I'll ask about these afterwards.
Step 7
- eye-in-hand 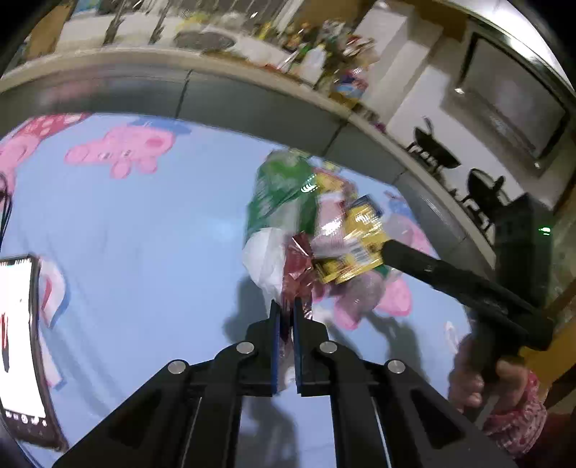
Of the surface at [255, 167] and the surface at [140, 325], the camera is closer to the surface at [140, 325].
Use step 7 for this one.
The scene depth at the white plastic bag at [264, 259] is 122 mm.
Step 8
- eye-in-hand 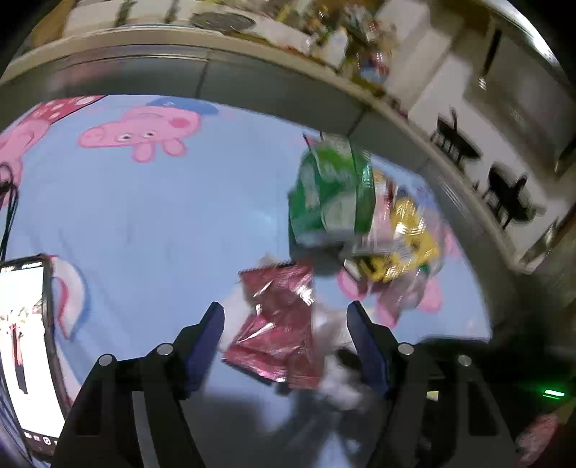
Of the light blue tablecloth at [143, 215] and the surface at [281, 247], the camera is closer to the light blue tablecloth at [143, 215].
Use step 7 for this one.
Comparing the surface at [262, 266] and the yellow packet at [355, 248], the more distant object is the yellow packet at [355, 248].
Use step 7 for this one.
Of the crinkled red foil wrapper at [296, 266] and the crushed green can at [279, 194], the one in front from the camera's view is the crinkled red foil wrapper.
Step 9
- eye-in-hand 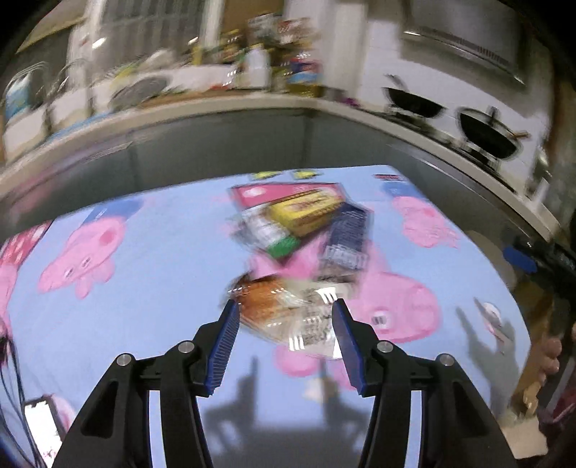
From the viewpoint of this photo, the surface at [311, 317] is 212 mm away.
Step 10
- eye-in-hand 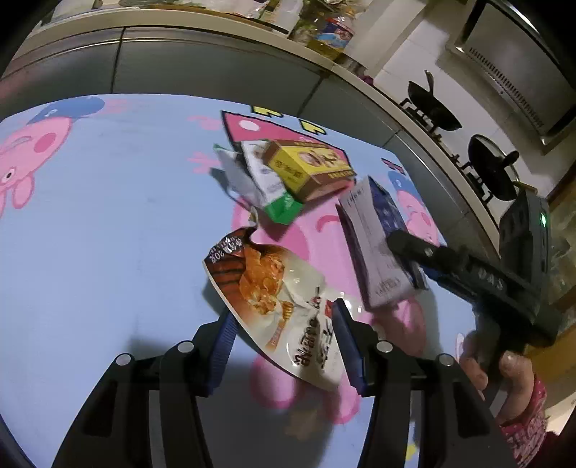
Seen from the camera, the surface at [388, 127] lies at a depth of 640 mm.
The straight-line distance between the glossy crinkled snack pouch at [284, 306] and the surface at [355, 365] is 65 mm.
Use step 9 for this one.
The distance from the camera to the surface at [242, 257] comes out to 265 mm.
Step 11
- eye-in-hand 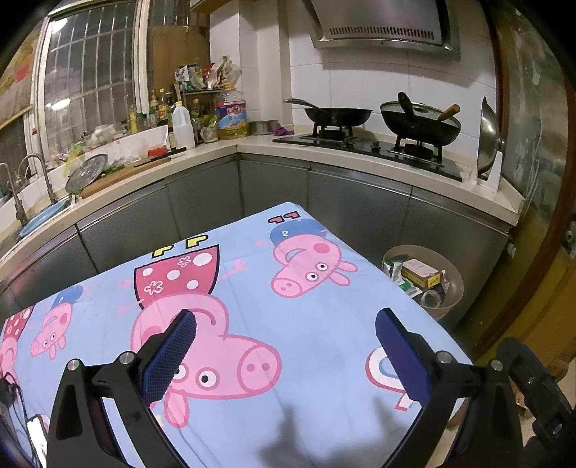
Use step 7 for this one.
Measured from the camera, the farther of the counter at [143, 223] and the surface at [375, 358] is the surface at [375, 358].
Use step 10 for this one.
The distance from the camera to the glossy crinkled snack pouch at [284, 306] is 131 mm.
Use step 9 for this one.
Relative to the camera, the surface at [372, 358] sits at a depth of 72 mm.
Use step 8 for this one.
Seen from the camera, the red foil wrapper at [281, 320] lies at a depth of 142 mm.
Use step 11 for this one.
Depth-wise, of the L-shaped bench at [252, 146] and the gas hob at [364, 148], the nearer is the gas hob.
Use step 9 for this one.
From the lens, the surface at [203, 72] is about 793 mm away.
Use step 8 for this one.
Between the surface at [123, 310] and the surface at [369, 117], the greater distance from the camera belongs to the surface at [369, 117].
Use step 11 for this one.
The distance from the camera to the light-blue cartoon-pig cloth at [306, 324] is 318 mm.
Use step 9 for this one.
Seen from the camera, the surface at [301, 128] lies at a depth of 883 mm.
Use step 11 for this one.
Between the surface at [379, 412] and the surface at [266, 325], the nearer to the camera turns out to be the surface at [379, 412].
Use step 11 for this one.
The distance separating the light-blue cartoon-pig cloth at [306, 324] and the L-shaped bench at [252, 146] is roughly 800 mm.
